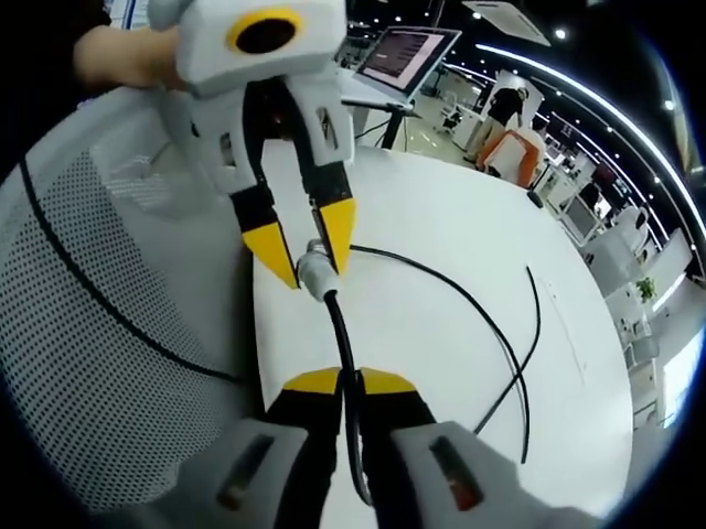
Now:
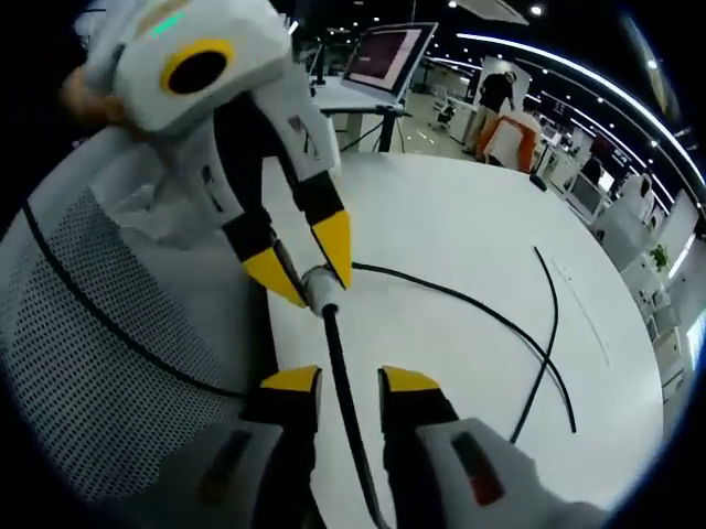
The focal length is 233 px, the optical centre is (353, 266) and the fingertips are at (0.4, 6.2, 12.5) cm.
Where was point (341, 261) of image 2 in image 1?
[340, 247]
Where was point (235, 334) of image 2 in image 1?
[218, 310]
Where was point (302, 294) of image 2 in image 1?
[296, 275]
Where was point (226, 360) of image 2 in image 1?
[208, 338]
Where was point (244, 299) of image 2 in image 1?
[231, 277]
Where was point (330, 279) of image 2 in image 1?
[325, 264]
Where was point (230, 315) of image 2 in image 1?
[214, 292]
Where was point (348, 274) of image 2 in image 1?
[344, 261]
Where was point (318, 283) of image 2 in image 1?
[318, 267]
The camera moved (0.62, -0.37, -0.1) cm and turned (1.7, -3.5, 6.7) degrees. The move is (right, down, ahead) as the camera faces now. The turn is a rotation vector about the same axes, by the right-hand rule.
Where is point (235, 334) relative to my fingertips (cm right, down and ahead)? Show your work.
In image 1: (218, 310)
Lens distortion: too large to triangulate
Depth ≈ 21.0 cm
Right of the camera ≈ -12.1 cm
Down from the camera ≈ 7.0 cm
From the fingertips = (right, down, depth) - fingertips = (-12.1, 7.0, 21.0) - (0.4, 6.2, 12.5) = (-12.5, 0.8, 8.5) cm
Would the fingertips close on that exact spot? no
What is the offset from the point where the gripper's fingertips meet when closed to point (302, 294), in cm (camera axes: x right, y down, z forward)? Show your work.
In image 1: (296, 275)
Lens distortion: too large to triangulate
Depth ≈ 14.4 cm
Right of the camera = (x - centre x) * depth / focal length = (302 - 353) * 14.4 / 233 = -3.2 cm
Down from the camera = (y - centre y) * depth / focal length = (294 - 266) * 14.4 / 233 = 1.7 cm
From the fingertips = (right, down, depth) - fingertips = (-3.2, 1.7, 14.4) - (0.4, 6.2, 12.5) = (-3.6, -4.5, 1.9) cm
Would the fingertips close on that exact spot? no
